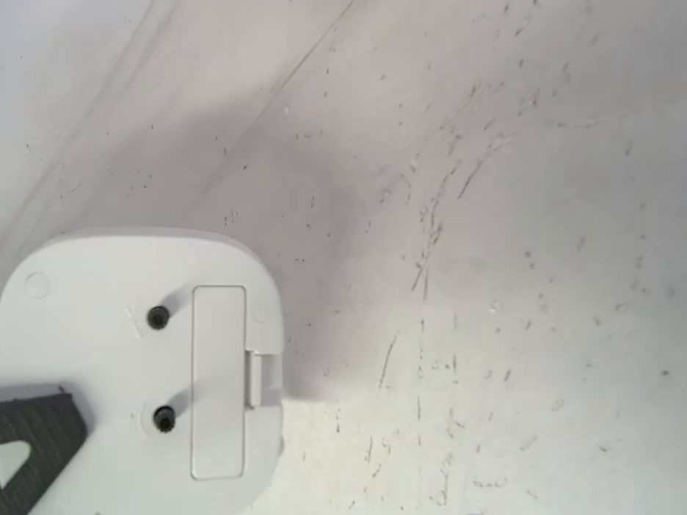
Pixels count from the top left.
Operator: How far would I have to move to get from the surface at (x=388, y=202) to the surface at (x=209, y=90) in a straight line?
Robot: 12.7 cm
Operator: What depth does the camera see the surface at (x=335, y=153) at?
Robot: 21.5 cm
Operator: I'm wondering how far the surface at (x=95, y=62) is from the surface at (x=281, y=12).
Robot: 17.1 cm
Operator: how much farther is the surface at (x=95, y=62) compared to the surface at (x=602, y=0)
Robot: 16.0 cm
Operator: camera to the surface at (x=209, y=90) longer than camera to the surface at (x=388, y=202)? Return a boolean.
Robot: True
Operator: Depth ordering question: the surface at (x=474, y=458) in front of the surface at (x=281, y=12) relative to the camera? Return a boolean.
Robot: True
Operator: What's the 3D distance the surface at (x=335, y=153) to the surface at (x=602, y=0)?
Robot: 10.2 cm
